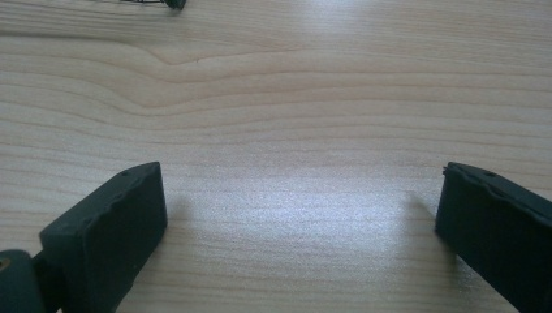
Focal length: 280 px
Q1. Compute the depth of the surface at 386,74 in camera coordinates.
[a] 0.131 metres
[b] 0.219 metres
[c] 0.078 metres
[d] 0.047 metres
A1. a

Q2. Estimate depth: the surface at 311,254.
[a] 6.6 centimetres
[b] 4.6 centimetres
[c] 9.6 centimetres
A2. c

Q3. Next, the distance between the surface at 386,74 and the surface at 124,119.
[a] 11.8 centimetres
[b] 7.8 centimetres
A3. a

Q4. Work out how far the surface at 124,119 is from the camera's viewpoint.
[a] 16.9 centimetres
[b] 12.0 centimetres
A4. b

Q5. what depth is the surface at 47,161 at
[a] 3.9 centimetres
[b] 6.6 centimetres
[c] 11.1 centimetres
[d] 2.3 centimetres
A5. c

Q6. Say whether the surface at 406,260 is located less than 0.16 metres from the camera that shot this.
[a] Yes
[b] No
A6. a

